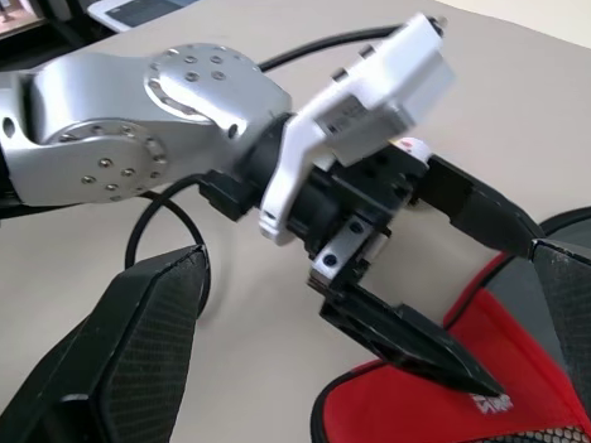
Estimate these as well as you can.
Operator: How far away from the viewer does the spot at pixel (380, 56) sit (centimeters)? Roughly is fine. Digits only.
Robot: 17
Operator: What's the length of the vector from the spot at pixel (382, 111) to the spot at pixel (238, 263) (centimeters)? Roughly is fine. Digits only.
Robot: 19
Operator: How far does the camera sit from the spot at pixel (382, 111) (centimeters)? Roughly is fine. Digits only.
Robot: 17
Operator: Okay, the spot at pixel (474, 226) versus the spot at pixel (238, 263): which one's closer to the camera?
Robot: spot at pixel (474, 226)
